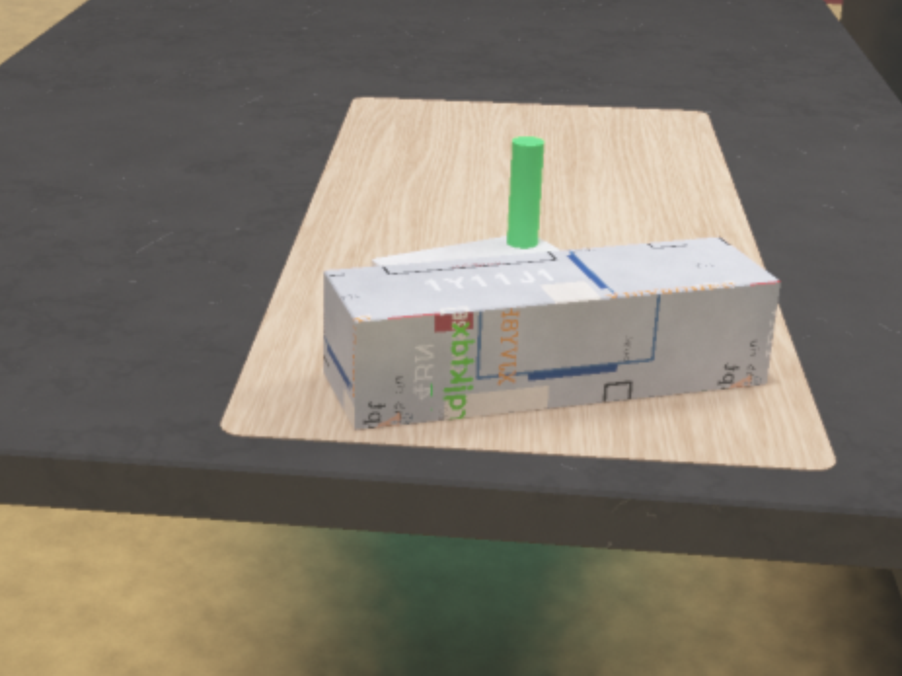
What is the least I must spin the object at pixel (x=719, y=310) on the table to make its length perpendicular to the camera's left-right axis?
Approximately 72 deg.

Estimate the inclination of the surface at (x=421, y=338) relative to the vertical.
Approximately 0 deg.

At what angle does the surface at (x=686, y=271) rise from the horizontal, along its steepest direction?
Approximately 0 deg.

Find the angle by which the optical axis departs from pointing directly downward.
Approximately 66 deg.

